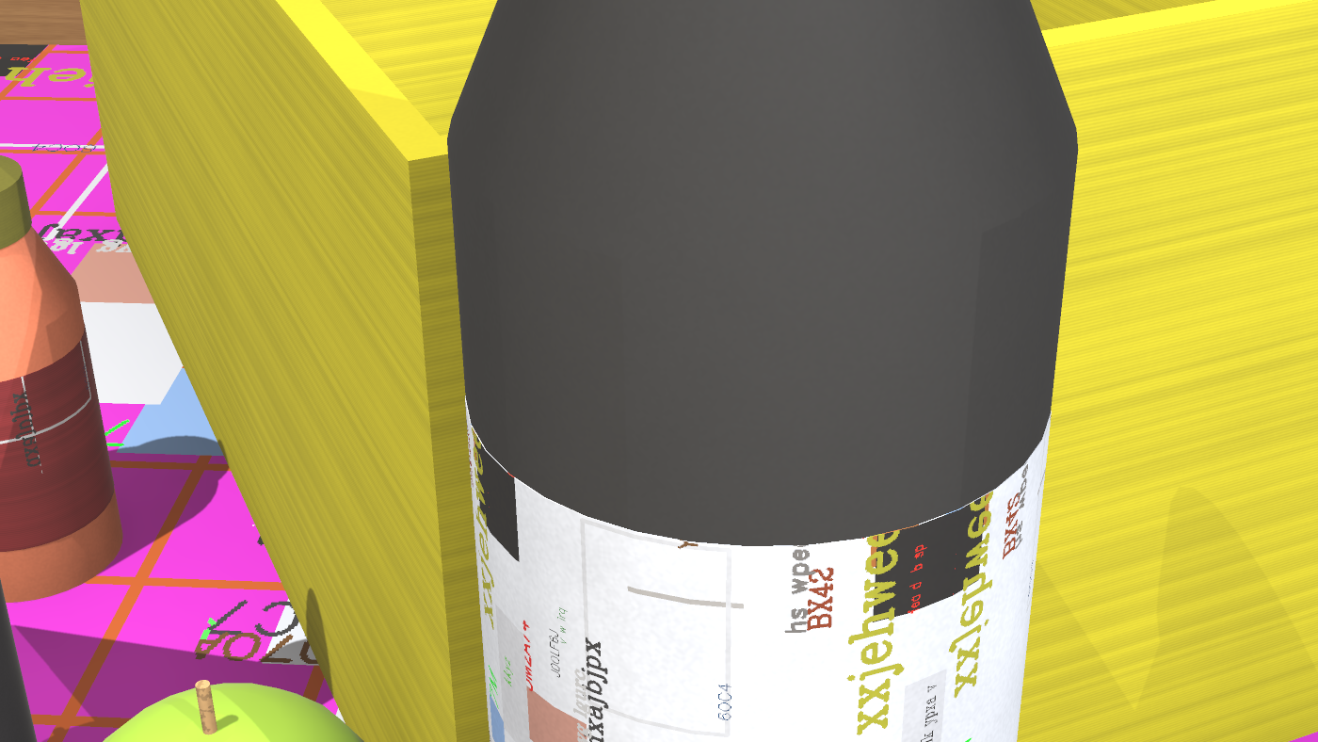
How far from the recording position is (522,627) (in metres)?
0.240

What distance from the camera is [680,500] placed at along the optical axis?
0.215 metres

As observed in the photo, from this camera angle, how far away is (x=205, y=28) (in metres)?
0.396

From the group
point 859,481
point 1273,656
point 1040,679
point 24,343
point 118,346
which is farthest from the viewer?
point 118,346

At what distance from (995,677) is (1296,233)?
136mm

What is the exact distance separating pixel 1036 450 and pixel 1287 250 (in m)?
0.130

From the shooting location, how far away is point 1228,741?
0.401m

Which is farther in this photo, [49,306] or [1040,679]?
[49,306]

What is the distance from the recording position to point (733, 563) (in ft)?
0.713

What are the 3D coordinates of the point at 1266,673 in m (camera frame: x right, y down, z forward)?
(0.127, 0.063, 0.396)

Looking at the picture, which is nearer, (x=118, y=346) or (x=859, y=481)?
(x=859, y=481)

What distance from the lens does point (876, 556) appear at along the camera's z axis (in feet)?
0.719

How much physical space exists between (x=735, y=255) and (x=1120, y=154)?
0.138 meters

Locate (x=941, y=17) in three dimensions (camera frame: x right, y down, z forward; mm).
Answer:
(30, -37, 201)

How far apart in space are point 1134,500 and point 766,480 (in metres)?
0.163

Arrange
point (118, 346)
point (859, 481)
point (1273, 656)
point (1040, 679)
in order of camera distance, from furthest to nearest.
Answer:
point (118, 346)
point (1273, 656)
point (1040, 679)
point (859, 481)

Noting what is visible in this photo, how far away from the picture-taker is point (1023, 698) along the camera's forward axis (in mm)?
368

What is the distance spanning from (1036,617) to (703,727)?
0.145 meters

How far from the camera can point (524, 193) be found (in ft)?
0.683

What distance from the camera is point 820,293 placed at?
200 mm

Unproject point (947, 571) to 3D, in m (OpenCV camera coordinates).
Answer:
(0.034, 0.024, 0.226)

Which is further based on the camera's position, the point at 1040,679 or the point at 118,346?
the point at 118,346

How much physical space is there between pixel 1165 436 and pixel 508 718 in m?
0.153
